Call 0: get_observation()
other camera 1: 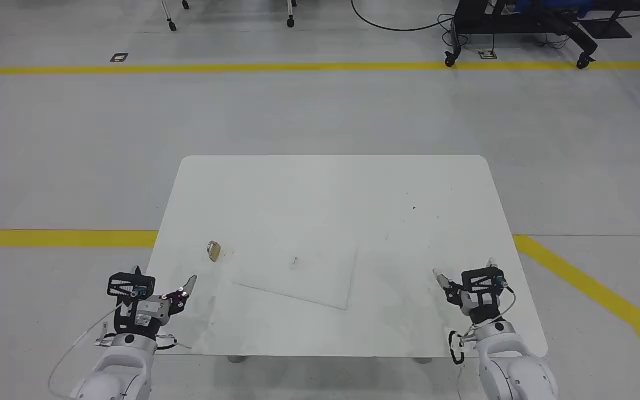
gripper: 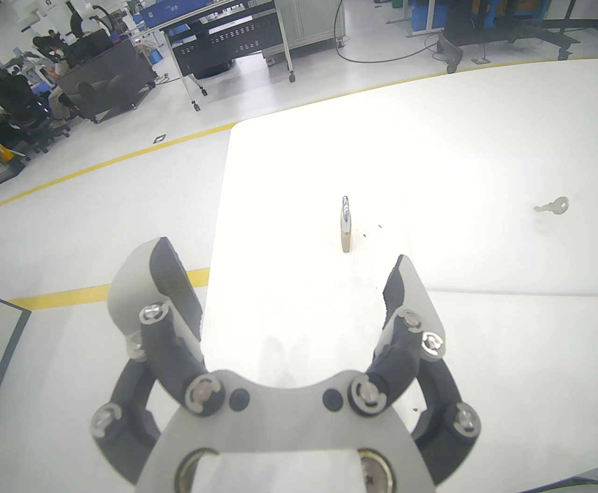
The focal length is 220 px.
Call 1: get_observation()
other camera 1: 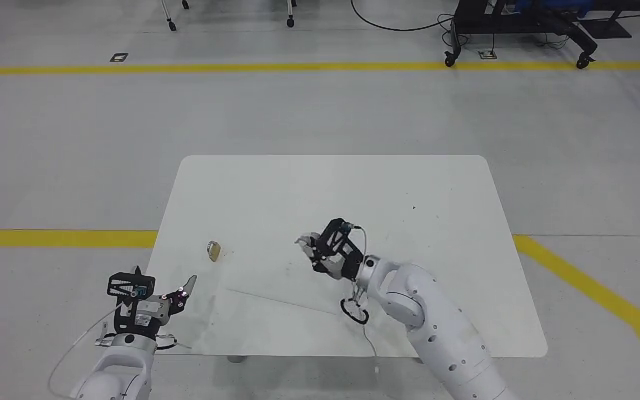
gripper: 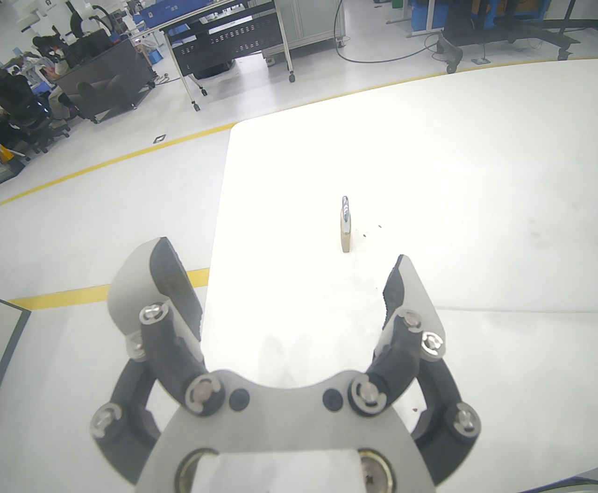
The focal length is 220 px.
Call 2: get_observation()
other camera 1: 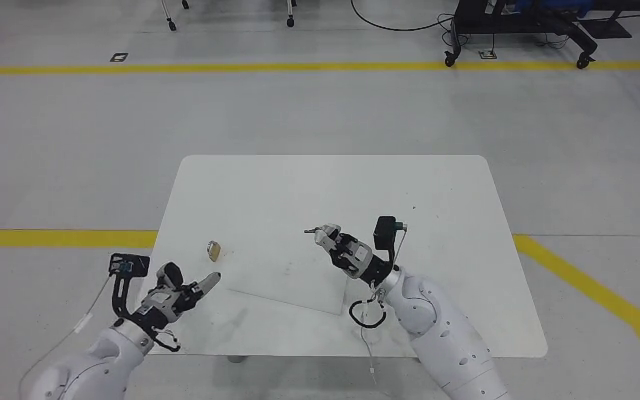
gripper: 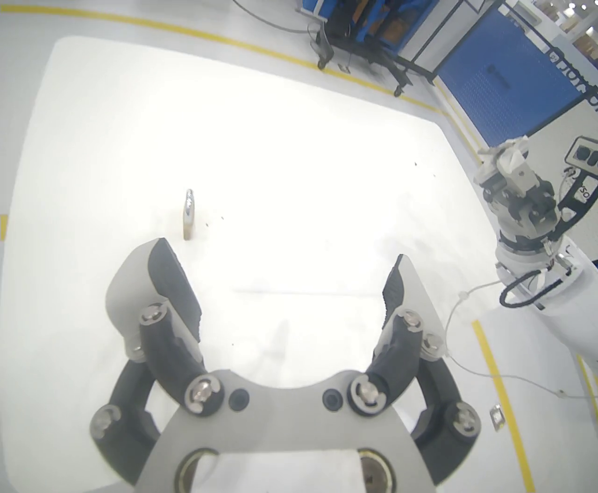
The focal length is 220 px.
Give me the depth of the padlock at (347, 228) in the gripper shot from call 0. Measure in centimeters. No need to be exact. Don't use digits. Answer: twenty-four centimetres
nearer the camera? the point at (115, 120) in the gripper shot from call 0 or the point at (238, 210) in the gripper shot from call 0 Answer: the point at (238, 210) in the gripper shot from call 0
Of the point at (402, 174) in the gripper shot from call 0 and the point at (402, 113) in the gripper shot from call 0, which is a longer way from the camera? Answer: the point at (402, 113) in the gripper shot from call 0
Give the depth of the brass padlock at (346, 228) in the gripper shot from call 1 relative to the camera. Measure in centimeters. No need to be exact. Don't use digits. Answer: twenty-four centimetres
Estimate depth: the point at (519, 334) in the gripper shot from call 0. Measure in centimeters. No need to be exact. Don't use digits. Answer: nineteen centimetres
